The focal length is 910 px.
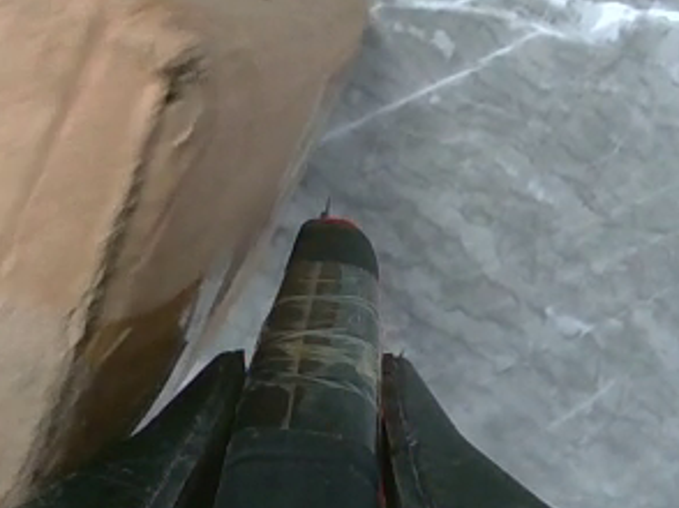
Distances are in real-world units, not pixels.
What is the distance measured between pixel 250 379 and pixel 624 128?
223 millimetres

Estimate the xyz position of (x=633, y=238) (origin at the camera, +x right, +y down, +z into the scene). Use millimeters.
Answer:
(101, -5, 311)

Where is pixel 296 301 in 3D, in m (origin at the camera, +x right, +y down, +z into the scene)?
(-0.006, 0.007, 0.137)

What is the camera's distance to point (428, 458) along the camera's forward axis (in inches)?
3.92

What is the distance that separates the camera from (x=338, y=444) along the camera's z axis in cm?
10.3

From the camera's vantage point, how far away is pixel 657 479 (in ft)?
1.05

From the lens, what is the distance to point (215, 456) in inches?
4.27

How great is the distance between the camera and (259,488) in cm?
9.6

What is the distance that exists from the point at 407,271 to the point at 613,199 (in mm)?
74

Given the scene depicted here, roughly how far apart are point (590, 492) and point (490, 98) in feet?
0.47

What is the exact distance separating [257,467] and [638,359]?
0.805 feet

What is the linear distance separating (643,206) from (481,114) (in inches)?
2.52

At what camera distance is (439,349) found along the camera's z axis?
0.32 m

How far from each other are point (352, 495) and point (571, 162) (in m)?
0.23

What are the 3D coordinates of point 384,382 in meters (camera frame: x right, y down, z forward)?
(0.007, 0.019, 0.132)

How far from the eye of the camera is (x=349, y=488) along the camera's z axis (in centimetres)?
9.7

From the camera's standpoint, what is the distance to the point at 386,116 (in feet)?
1.00

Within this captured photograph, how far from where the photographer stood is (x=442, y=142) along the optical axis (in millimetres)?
307
